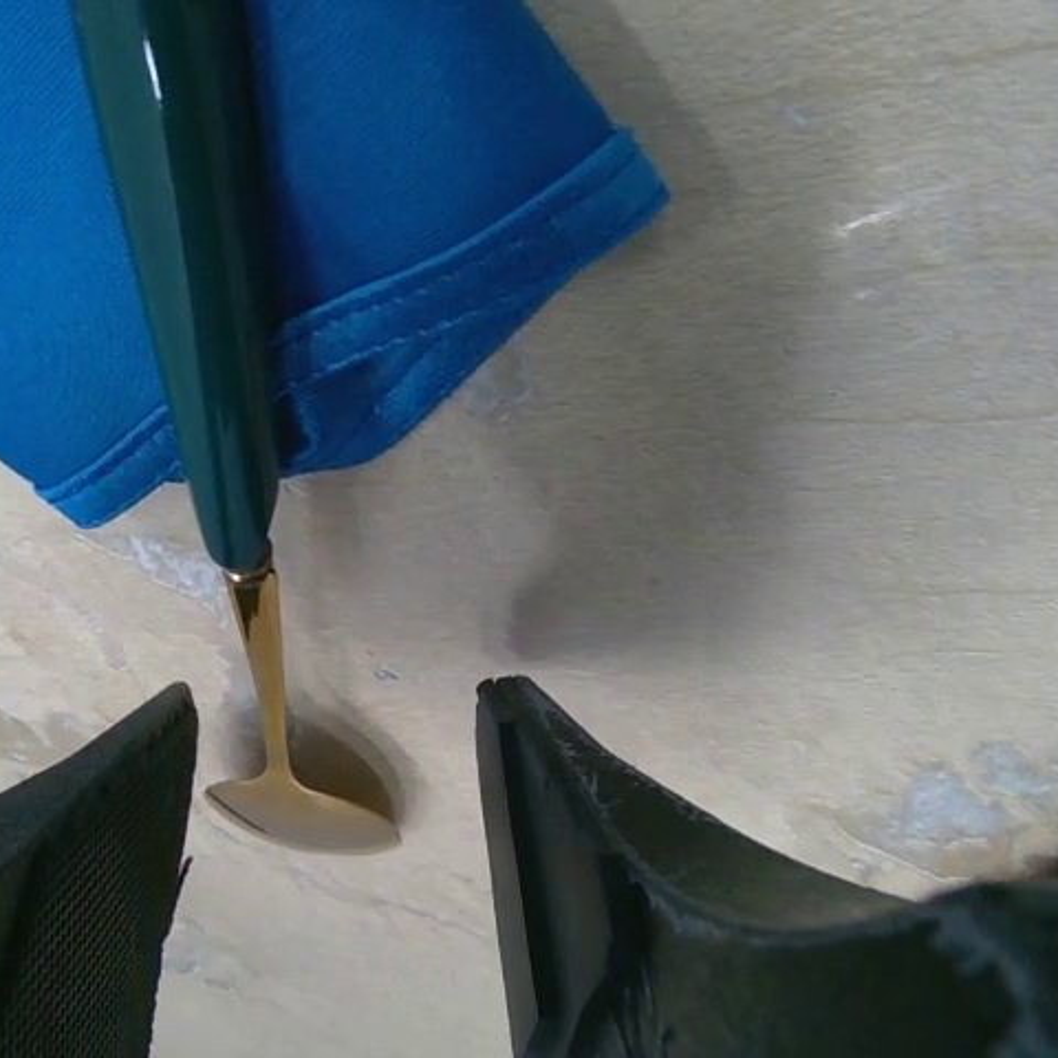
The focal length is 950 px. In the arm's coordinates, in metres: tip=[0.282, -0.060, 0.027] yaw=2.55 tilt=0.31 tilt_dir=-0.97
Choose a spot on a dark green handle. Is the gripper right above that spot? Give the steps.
Dark green handle: at (177, 153)
Spot straight below the gripper: (385, 623)
Error right in the image ≈ -0.012 m
Error up in the image ≈ 0.085 m
Image right, in the arm's axes = (cos(yaw), sin(yaw)) = (cos(2.55), sin(2.55)) = (-0.830, 0.558)
Image up, in the arm's axes = (-sin(yaw), cos(yaw)) = (-0.558, -0.830)
Move = error right × image right + error up × image up = -0.012 × (-0.830, 0.558) + 0.085 × (-0.558, -0.830) = (-0.037, -0.077) m
New position = tip + move = (0.282, -0.060) + (-0.037, -0.077) = (0.245, -0.137) m
Distance to move = √((-0.037)² + (-0.077)²) = 0.085 m
Lined up (within 0.02 m)? 0.085 ≥ 0.02, so no
